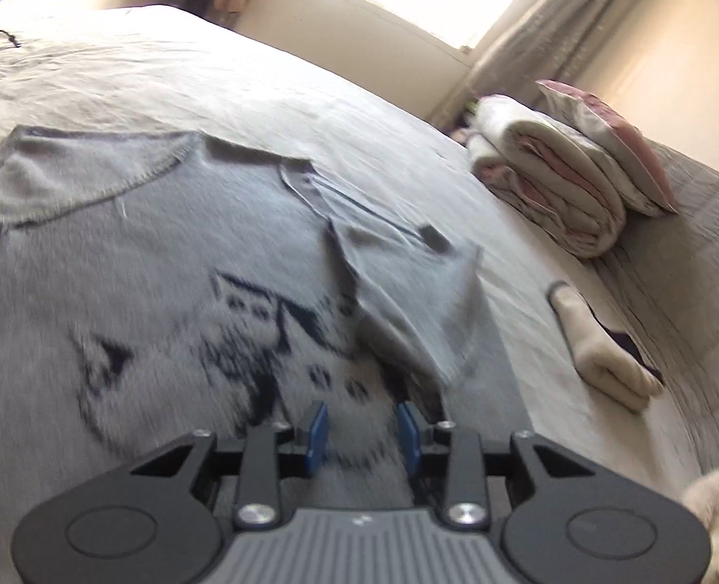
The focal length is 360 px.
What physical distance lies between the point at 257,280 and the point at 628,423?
50.0cm

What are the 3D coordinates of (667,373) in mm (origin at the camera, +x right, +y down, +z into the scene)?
(740, 172, 604)

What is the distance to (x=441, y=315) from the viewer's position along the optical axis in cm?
27.8

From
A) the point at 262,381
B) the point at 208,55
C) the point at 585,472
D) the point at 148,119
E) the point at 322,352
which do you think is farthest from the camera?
the point at 208,55

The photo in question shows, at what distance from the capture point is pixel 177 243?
191 millimetres

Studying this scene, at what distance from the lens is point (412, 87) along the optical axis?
2.07 m

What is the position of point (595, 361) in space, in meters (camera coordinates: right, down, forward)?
(0.289, 0.078, 0.365)

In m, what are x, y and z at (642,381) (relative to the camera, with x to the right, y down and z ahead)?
(0.390, 0.112, 0.368)

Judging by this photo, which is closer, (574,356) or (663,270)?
(574,356)

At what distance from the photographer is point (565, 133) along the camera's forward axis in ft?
3.12

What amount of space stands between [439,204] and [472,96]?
6.092 ft

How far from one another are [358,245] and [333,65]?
224.4 centimetres

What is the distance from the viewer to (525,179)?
2.948 ft

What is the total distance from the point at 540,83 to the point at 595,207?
691 millimetres

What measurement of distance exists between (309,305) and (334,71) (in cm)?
234.0

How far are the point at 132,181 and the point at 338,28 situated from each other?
91.15 inches

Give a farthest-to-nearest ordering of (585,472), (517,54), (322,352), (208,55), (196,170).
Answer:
(517,54) > (208,55) > (196,170) > (322,352) > (585,472)

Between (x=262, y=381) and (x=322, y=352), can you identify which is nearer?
(x=262, y=381)

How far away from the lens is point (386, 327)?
0.21m

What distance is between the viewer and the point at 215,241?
21.0cm

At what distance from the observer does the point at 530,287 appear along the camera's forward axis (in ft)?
1.60

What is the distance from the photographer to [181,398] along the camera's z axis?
0.13m

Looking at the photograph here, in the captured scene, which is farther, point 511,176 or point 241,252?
point 511,176
